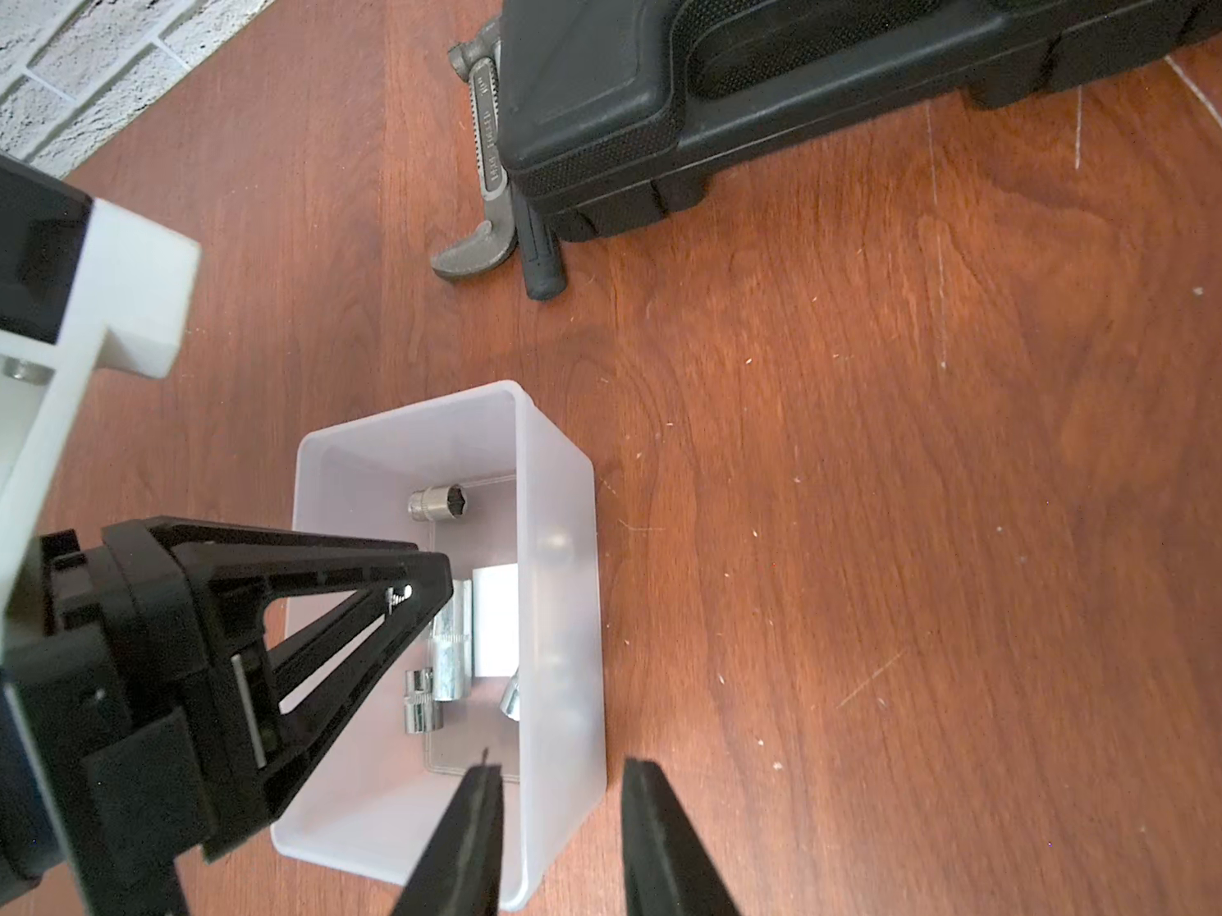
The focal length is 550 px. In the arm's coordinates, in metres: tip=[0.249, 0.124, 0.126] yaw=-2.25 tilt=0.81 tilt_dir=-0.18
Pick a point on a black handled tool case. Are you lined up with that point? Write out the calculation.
Black handled tool case: pixel (644, 90)
Spot straight below the gripper: (722, 707)
Gap right in the picture ≈ -0.001 m
Gap up in the picture ≈ 0.193 m
Picture right, in the arm's axes = (cos(yaw), sin(yaw)) = (cos(-2.25), sin(-2.25)) = (-0.628, -0.778)
Picture up, in the arm's axes = (-sin(yaw), cos(yaw)) = (0.778, -0.628)
Move = gap right * picture right + gap up * picture up = -0.001 * (-0.628, -0.778) + 0.193 * (0.778, -0.628) = (0.151, -0.120) m
Goal = tip + move = (0.249, 0.124) + (0.151, -0.120) = (0.400, 0.004) m
Length of the move = sqrt(0.151^2 + (-0.120)^2) = 0.193 m
Lined up (within 0.02 m)? 0.193 >= 0.02, so no
